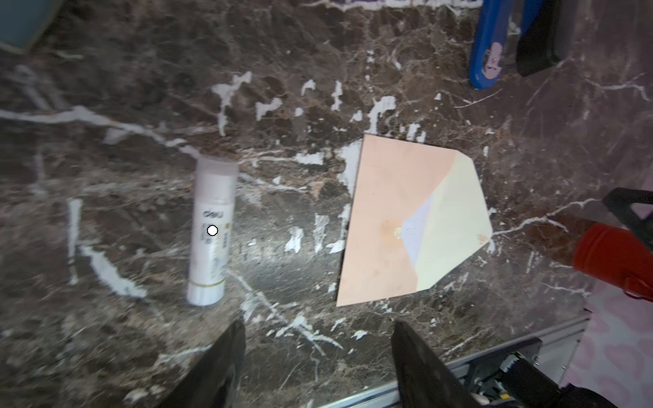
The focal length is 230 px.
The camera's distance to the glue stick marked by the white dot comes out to 0.150 m.
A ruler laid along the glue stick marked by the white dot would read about 0.098 m.
